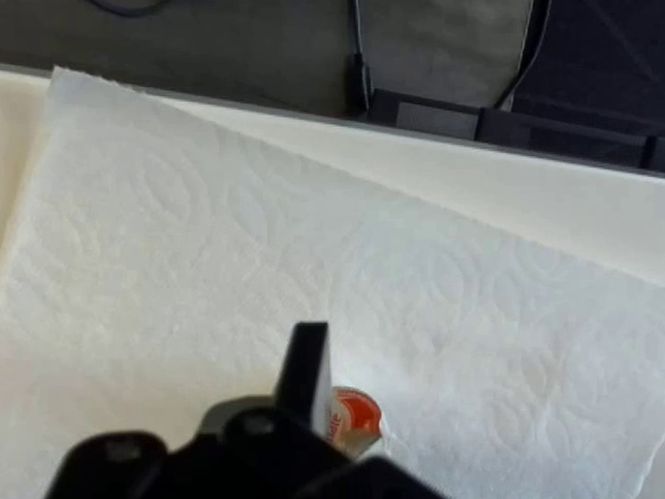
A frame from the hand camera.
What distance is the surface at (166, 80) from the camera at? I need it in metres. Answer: 1.056 metres
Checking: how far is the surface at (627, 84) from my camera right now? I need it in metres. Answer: 1.220 metres
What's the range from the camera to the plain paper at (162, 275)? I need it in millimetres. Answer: 247 millimetres
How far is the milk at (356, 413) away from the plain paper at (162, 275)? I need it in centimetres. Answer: 8.1 centimetres
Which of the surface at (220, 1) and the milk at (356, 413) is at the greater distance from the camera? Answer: The surface at (220, 1)
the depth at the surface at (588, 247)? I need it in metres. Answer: 0.291 metres
